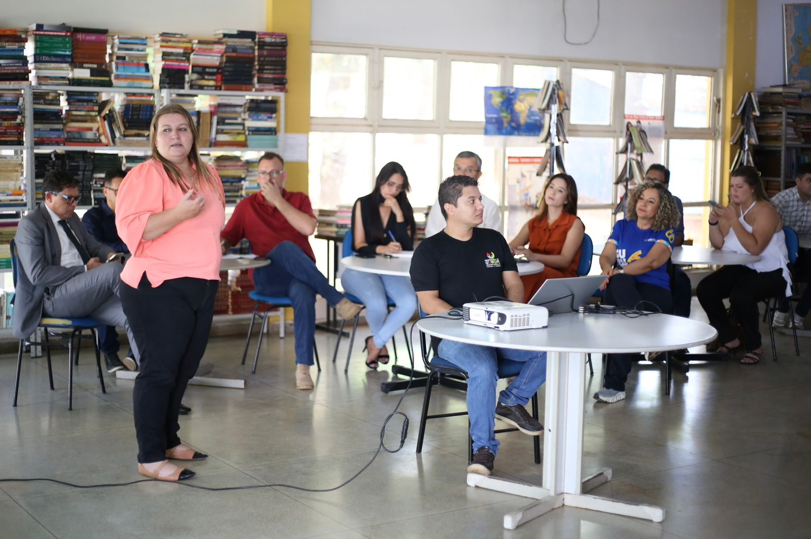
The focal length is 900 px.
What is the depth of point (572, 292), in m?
3.623
